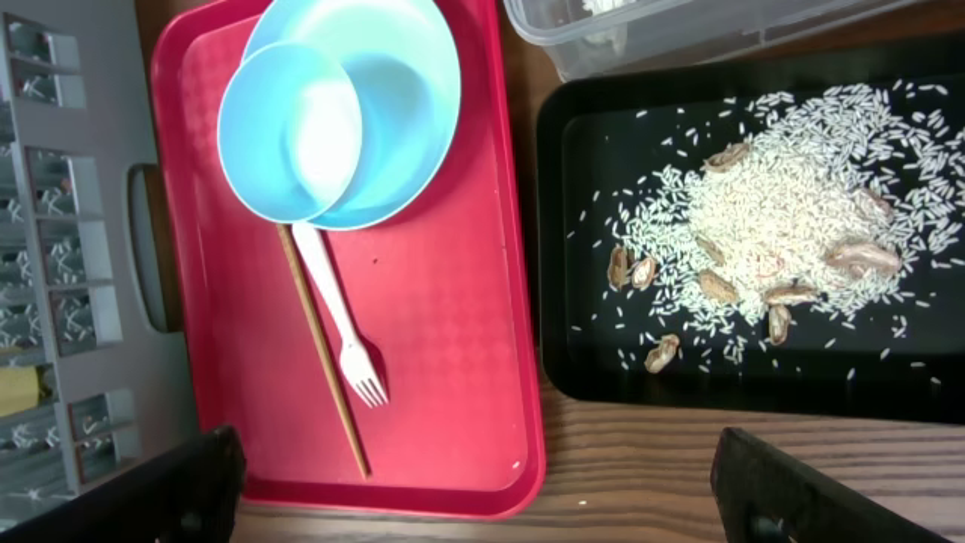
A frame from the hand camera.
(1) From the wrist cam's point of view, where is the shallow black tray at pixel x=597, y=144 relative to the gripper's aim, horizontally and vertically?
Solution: Right by 75 millimetres, then up by 15 millimetres.
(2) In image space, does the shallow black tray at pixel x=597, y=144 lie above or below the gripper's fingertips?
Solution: Above.
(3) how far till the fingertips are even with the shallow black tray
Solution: 246 millimetres.
